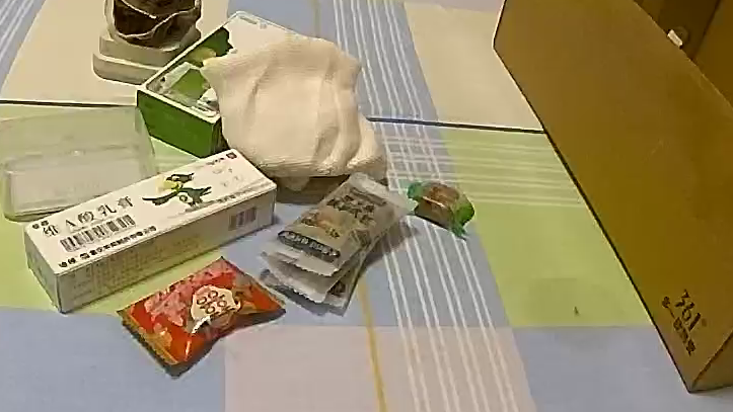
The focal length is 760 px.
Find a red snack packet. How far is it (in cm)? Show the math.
Location: (197, 310)
Edge pixels: (144, 344), (253, 280)
Size in the image = sqrt((253 - 144)**2 + (344 - 280)**2) = 126 px
True size ~ 6.0 cm
Depth = focal length * true size / size in the image = 760 * 6.0 / 126 = 36.2 cm
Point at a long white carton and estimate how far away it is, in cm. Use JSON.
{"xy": [124, 237], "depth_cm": 34.8}
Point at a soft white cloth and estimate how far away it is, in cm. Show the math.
Location: (287, 100)
Edge pixels: (275, 42), (310, 181)
Size in the image = sqrt((310 - 275)**2 + (181 - 42)**2) = 143 px
True size ~ 7.9 cm
Depth = focal length * true size / size in the image = 760 * 7.9 / 143 = 42.0 cm
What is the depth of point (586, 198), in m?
0.45
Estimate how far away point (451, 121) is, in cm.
49.2
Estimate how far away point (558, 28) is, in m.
0.46
